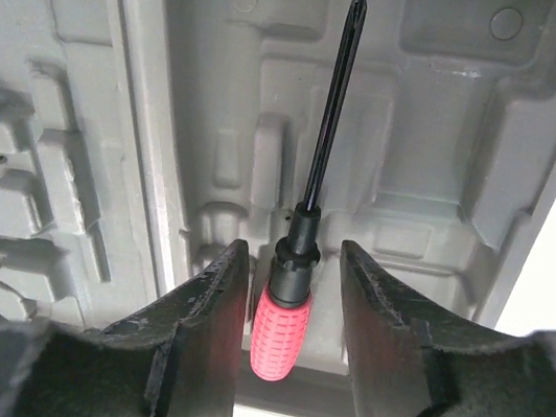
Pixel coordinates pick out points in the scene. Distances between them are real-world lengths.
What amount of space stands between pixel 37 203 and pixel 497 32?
0.17 metres

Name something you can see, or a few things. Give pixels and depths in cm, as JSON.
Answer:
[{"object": "thin red-handled screwdriver", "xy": [311, 202], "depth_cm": 13.2}]

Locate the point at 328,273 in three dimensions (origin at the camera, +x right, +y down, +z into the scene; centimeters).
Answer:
(2.1, 2.6, 16.4)

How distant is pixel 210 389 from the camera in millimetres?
79

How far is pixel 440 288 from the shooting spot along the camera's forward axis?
153mm

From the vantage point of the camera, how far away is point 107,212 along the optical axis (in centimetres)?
17.5

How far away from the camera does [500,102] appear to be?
4.33 inches

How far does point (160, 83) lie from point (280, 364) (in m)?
0.12

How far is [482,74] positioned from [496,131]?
16 millimetres

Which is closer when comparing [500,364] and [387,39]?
[500,364]

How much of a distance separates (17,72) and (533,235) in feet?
0.59

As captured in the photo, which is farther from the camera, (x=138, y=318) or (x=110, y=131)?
(x=110, y=131)

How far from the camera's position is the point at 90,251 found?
0.18m

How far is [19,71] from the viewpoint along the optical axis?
5.70 inches

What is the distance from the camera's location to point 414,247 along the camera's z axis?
0.15m

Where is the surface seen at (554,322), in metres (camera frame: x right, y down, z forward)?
(0.116, 0.048, 0.165)

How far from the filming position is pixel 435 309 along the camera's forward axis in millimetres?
84

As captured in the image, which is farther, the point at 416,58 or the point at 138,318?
the point at 416,58
